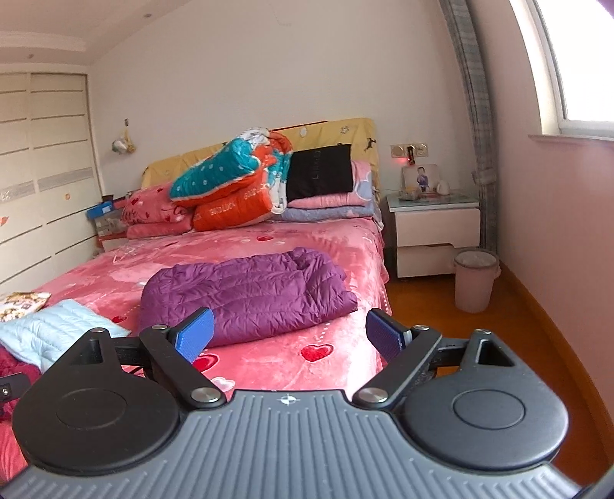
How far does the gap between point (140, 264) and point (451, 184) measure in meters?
1.87

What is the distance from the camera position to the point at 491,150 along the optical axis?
120.0cm

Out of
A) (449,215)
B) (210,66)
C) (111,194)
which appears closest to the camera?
(449,215)

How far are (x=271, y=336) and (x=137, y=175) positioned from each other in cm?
230.8

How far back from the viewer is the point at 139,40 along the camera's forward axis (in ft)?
5.52

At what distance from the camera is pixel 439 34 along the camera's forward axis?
1.25m

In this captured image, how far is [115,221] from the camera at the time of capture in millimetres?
2088

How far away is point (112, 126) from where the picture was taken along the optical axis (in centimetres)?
205.7

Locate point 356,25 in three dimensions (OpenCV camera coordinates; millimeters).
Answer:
(368, -1478, 1373)

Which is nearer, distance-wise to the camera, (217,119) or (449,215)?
(449,215)

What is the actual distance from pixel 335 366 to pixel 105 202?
2.61 metres

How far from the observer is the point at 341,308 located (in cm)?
59.5

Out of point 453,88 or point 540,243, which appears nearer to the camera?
point 540,243

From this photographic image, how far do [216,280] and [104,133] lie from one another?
2.55 meters

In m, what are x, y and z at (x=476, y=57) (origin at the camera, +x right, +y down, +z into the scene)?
(0.904, -0.997, 0.970)

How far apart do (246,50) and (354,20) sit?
0.78 metres

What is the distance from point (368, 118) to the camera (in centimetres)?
159.8

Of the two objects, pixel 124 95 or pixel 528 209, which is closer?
pixel 528 209

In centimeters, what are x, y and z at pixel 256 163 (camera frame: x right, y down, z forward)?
(-21.3, -42.4, 130.8)

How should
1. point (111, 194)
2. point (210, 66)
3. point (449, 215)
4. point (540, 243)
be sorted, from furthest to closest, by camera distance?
point (111, 194) → point (210, 66) → point (449, 215) → point (540, 243)

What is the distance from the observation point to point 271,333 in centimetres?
56.2

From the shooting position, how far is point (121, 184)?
2.24m

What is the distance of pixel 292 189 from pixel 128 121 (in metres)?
1.84
